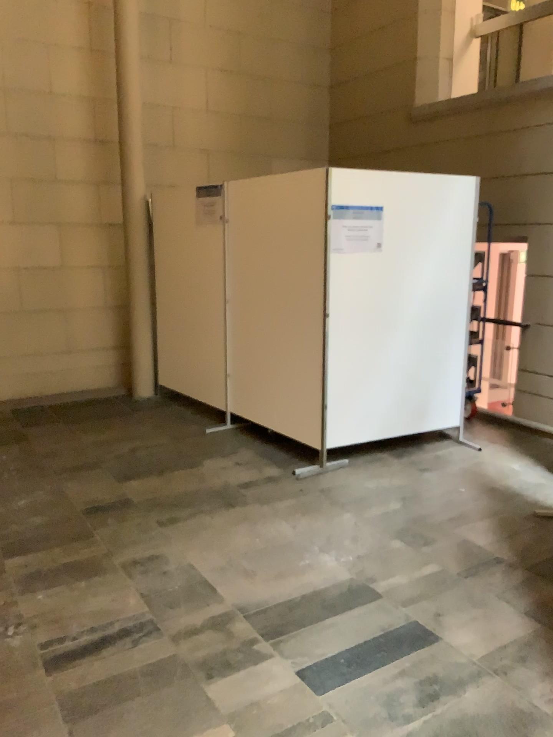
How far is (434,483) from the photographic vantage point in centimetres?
387

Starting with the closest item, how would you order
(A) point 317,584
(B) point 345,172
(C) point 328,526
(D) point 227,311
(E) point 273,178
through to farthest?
1. (A) point 317,584
2. (C) point 328,526
3. (B) point 345,172
4. (E) point 273,178
5. (D) point 227,311

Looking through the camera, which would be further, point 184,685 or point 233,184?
point 233,184

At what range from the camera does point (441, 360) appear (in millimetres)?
4457

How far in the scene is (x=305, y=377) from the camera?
4129mm

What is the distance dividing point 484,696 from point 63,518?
2277mm

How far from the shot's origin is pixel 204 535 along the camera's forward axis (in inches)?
125

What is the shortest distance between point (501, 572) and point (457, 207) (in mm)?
2550

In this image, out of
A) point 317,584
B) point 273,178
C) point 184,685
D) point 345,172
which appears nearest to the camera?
point 184,685

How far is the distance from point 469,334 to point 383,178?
1526mm

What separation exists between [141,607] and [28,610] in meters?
0.46

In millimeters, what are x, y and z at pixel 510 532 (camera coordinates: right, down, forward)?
(1206, 864, 3207)

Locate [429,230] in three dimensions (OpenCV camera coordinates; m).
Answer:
(1.04, -0.93, 4.22)

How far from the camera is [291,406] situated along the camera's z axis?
430 cm

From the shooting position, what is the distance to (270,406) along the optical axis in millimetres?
4520

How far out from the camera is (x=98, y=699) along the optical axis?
207cm

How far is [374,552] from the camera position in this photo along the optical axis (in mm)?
3023

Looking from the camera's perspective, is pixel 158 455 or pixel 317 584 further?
pixel 158 455

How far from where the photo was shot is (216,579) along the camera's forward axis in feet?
9.11

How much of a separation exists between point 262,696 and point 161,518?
145cm

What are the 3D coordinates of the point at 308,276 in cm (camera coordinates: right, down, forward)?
(20, -58, 399)

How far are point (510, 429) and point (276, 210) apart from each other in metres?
2.45

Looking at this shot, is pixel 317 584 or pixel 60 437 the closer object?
pixel 317 584
